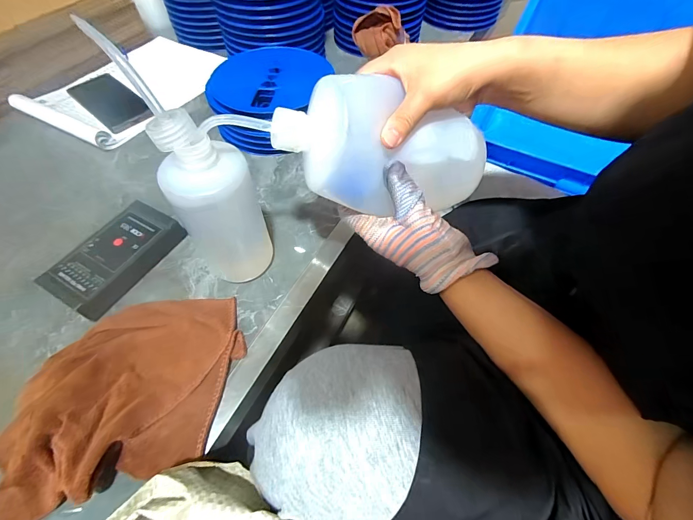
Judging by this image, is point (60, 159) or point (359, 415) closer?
point (359, 415)

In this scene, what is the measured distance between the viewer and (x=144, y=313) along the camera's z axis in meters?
0.324

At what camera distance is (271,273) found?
370 millimetres

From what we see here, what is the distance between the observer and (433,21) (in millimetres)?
693

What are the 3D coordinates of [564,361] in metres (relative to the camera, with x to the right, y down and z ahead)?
(0.158, 0.074, 0.240)

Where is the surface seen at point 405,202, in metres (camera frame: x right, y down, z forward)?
(0.051, -0.049, 0.284)

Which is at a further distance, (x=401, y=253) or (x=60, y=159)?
(x=60, y=159)

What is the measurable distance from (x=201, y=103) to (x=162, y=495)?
1.827 feet

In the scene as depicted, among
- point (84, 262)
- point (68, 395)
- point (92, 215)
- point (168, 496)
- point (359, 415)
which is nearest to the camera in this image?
point (359, 415)

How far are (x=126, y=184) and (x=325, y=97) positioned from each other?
0.334 meters

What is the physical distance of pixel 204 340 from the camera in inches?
12.47

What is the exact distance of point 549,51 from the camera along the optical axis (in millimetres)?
270

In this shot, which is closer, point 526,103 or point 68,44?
point 526,103

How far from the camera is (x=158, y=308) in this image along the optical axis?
33.0cm

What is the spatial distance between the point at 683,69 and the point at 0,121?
0.831m

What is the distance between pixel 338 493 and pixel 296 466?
0.027 metres

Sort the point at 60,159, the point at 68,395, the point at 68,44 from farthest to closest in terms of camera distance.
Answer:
1. the point at 68,44
2. the point at 60,159
3. the point at 68,395

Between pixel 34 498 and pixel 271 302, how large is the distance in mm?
224

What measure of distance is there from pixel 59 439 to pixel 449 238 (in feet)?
1.112

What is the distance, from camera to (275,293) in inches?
14.03

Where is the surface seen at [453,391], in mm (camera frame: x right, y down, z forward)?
(78, 96, 242)

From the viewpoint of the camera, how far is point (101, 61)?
1.963ft

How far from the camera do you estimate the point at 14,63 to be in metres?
0.508
